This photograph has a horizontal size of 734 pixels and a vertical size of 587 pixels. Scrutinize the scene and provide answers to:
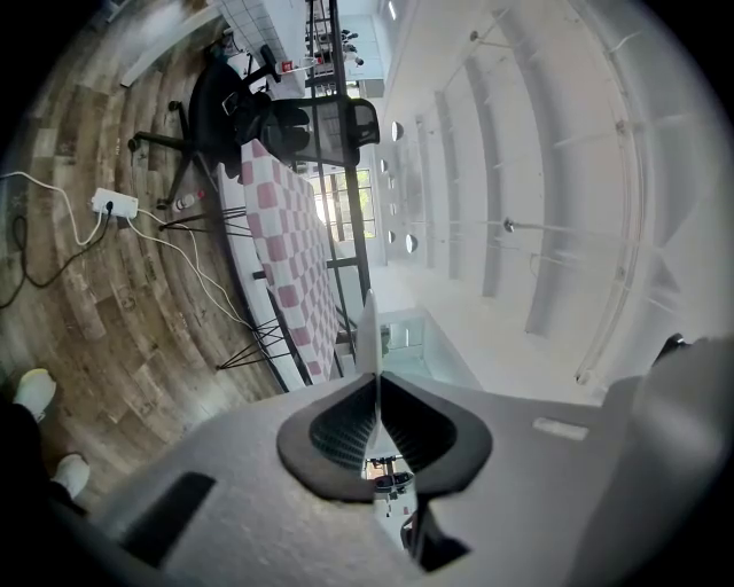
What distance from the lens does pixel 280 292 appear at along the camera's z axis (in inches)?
25.38

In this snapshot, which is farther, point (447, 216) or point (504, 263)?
point (447, 216)

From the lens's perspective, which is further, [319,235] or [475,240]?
[475,240]

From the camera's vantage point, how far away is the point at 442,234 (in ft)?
17.488

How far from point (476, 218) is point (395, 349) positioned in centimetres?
445.4

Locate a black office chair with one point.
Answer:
(281, 116)

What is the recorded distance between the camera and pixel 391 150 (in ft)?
19.459

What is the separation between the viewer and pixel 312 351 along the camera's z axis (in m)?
0.769

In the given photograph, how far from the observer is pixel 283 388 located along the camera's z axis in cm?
168.2

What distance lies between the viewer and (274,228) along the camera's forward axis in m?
0.564

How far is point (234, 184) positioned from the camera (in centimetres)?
108.4

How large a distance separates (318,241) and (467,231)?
460.0cm

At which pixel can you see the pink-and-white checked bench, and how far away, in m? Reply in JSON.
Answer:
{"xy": [293, 247], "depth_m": 0.687}

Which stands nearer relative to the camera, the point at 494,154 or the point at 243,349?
the point at 243,349

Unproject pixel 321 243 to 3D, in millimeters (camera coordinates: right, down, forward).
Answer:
(-334, -354, 1190)

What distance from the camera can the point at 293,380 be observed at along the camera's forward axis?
1827 millimetres

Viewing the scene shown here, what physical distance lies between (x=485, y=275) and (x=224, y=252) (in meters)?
4.892

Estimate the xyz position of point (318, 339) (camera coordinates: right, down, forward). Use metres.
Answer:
(-0.264, 0.247, 0.875)

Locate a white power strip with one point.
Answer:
[118, 205]

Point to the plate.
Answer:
(367, 334)

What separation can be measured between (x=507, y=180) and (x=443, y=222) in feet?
8.012
